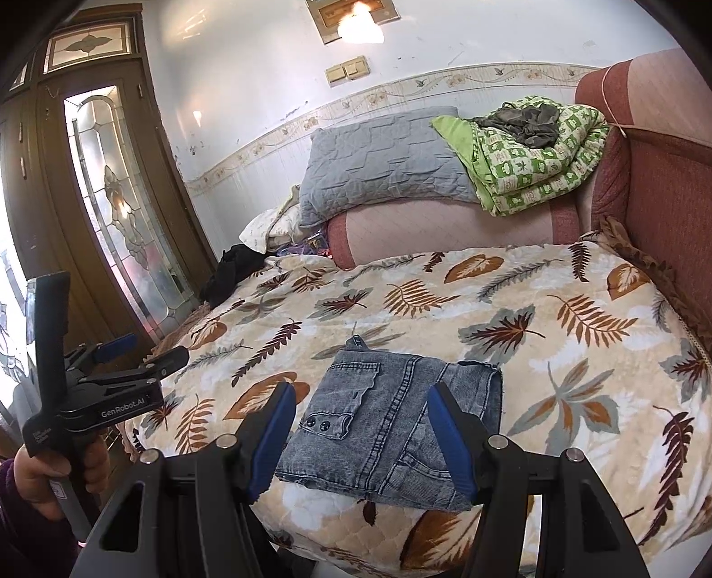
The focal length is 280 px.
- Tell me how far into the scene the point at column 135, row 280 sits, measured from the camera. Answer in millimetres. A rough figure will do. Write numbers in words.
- One thousand twenty-eight millimetres.
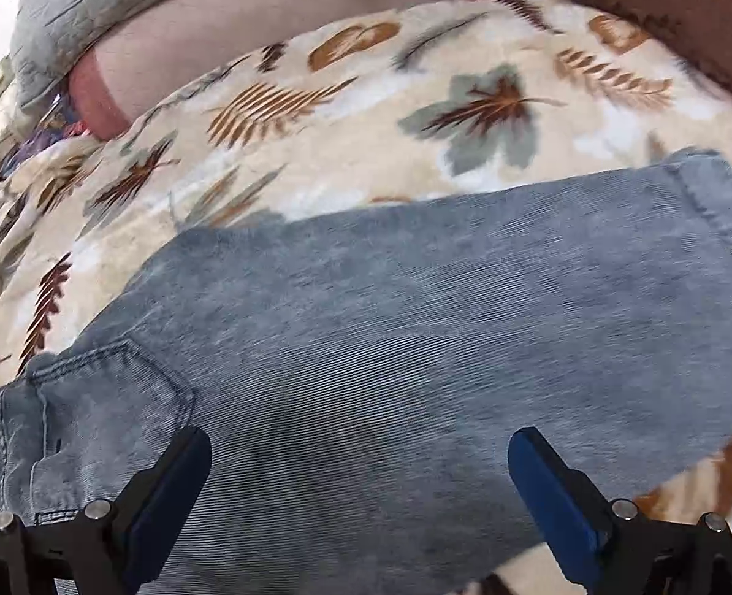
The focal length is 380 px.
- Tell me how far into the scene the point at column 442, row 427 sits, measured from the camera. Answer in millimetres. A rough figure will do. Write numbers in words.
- One hundred forty-nine millimetres.
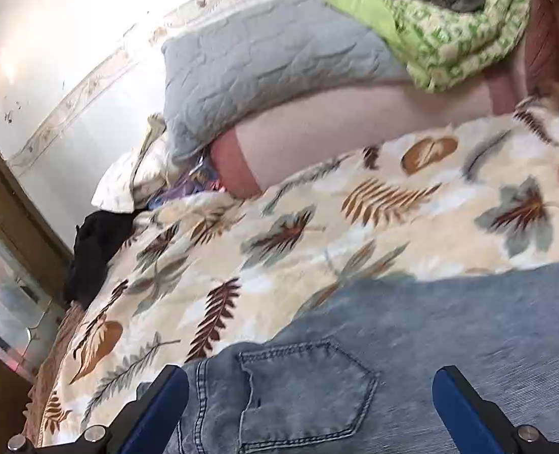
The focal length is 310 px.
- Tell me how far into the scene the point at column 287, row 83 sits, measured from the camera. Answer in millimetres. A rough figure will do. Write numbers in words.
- Six hundred fifty-five millimetres.
